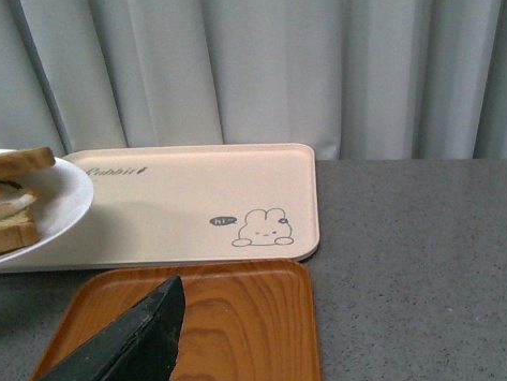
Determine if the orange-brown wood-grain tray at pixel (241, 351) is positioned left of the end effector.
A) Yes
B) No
A) Yes
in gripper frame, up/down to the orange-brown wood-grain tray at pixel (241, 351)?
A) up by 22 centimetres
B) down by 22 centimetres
B) down by 22 centimetres
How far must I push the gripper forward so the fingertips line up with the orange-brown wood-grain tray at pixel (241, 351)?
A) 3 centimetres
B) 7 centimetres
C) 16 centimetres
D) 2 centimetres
C) 16 centimetres
